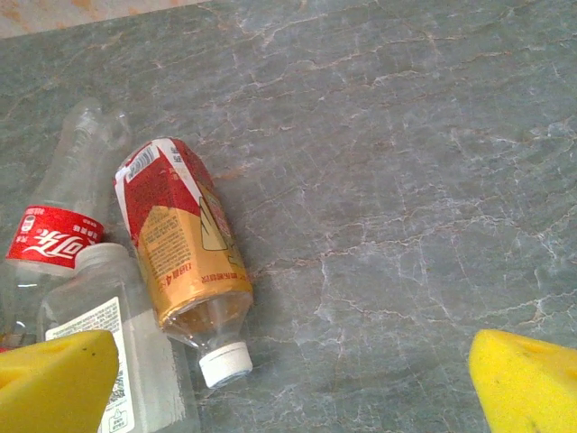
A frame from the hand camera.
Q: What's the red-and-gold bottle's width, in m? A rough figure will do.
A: 0.06
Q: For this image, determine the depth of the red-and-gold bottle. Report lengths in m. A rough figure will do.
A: 0.22
